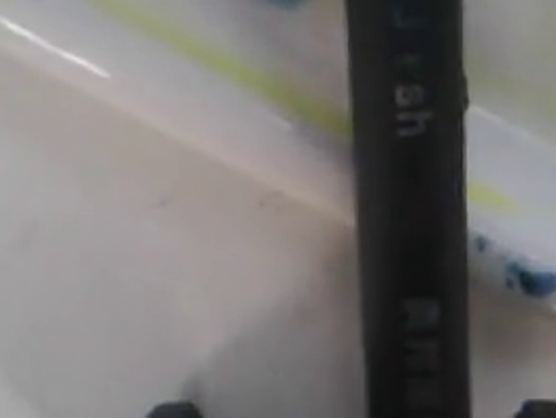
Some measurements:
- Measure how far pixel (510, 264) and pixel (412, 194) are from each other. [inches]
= 0.8
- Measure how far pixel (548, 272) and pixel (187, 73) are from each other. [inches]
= 1.7
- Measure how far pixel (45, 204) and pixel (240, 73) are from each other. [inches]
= 1.1
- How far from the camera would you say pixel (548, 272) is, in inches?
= 4.3
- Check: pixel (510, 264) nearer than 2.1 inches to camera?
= no
